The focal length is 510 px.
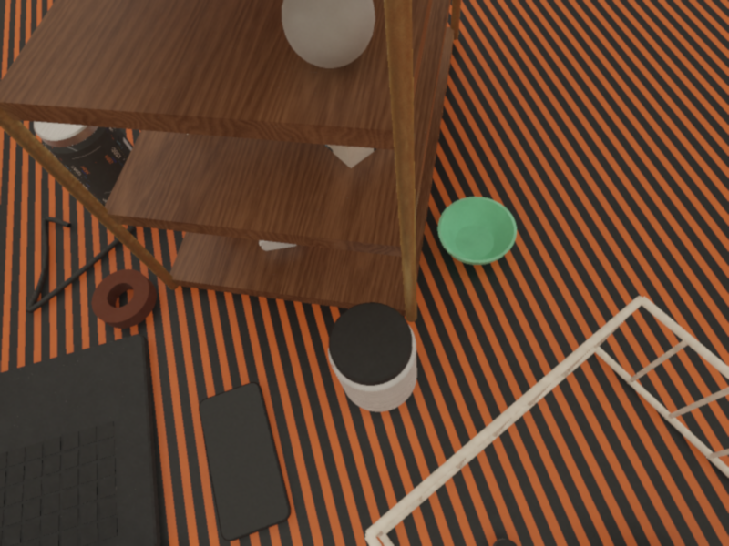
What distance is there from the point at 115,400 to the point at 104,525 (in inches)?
4.78

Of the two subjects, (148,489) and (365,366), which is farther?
(148,489)

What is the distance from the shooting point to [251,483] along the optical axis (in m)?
0.496

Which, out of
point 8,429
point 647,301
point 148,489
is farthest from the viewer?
point 8,429

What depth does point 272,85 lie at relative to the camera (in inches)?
12.95

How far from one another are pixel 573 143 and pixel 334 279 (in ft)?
1.174

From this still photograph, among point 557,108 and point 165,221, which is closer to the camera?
point 165,221

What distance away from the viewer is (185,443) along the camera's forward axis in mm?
528

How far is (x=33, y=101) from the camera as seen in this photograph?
0.345 metres

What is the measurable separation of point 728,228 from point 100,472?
72.9 cm

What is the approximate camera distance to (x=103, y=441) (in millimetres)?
525

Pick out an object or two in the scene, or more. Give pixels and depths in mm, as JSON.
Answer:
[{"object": "phone", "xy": [243, 462], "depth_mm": 506}, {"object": "bowl", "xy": [477, 230], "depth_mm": 603}, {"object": "jar", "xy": [374, 356], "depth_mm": 434}]

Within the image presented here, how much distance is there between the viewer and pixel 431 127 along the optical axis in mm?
664

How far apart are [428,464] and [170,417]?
0.276m

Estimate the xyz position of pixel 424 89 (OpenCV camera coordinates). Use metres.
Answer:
(0.060, -0.183, 0.505)

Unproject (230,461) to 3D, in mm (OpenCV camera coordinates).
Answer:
(-135, 190, 507)

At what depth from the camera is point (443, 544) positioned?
0.464m

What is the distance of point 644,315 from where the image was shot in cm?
54.1
